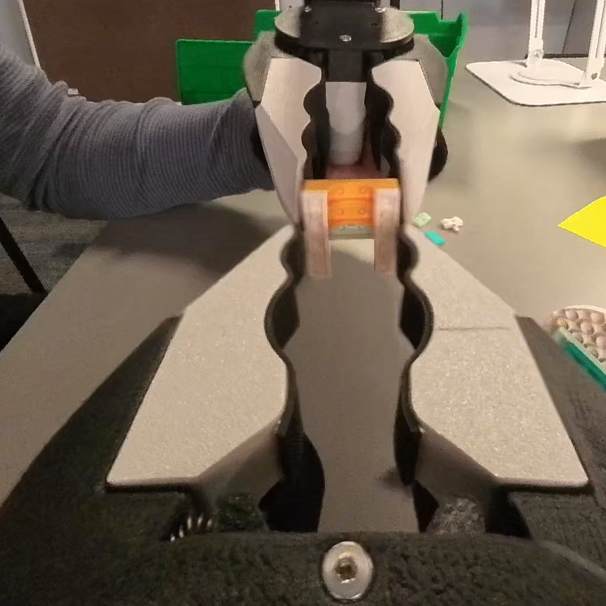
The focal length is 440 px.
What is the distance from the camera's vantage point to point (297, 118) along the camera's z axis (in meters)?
0.173

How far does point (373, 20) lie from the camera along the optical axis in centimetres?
21.5

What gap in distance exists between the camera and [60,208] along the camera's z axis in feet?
1.206

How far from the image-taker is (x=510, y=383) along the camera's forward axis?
7.6cm

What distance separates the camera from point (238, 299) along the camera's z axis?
0.102 m

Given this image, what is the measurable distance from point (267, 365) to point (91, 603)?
41mm

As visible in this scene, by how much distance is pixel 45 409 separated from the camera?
23.7 centimetres

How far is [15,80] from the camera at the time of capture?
33.2 cm

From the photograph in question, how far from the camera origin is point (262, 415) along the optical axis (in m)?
0.076

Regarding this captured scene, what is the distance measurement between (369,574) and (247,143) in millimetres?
297

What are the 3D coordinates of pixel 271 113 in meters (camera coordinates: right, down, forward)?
(-0.011, -0.079, 0.175)

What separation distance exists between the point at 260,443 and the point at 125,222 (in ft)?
1.109

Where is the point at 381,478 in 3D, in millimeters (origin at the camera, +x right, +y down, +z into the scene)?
(35, 74, 189)

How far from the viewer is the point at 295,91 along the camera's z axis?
18.4cm

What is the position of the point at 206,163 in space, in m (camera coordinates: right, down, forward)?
(-0.068, -0.104, 0.324)
